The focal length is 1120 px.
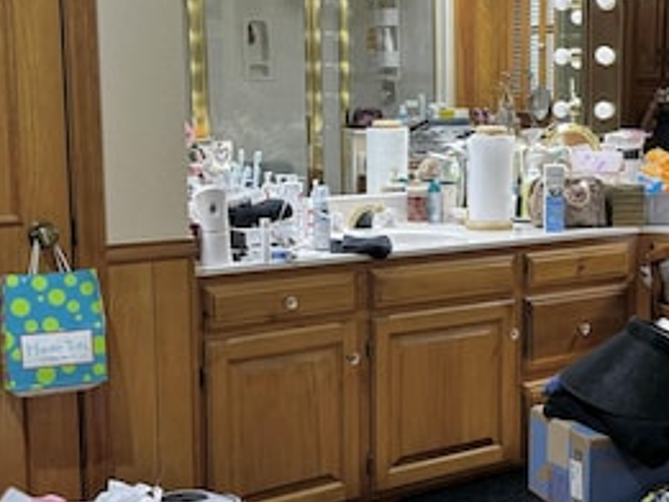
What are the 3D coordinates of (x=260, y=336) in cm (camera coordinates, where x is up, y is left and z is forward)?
(-24, 20, 321)

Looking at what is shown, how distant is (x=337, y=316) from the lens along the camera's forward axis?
3.33m

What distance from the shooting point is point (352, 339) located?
3.36 metres

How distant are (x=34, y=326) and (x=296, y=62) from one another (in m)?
1.34

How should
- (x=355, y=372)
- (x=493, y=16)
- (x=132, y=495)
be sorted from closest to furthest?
(x=132, y=495)
(x=355, y=372)
(x=493, y=16)

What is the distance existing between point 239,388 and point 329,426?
326 millimetres

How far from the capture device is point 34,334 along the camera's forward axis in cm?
272

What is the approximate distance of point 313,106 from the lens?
3.73 m

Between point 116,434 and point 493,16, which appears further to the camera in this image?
point 493,16

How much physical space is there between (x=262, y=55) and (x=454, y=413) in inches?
50.7

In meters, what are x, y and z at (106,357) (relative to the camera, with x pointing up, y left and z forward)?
(-0.26, 0.55, 2.88)

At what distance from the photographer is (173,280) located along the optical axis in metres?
3.03

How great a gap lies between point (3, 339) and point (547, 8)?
2434 millimetres

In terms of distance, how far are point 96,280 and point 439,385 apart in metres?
1.21

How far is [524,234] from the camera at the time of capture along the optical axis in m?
3.79

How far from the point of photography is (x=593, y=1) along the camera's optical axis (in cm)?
427

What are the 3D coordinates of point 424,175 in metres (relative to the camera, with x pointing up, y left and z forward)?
(0.27, -0.33, 4.03)

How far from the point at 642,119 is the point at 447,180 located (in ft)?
3.04

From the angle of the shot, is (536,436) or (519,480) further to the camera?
(519,480)

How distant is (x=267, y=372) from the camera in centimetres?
323

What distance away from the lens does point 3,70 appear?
2762mm

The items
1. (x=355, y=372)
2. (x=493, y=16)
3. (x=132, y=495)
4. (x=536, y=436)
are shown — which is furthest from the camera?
(x=493, y=16)

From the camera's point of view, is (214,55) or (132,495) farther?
(214,55)
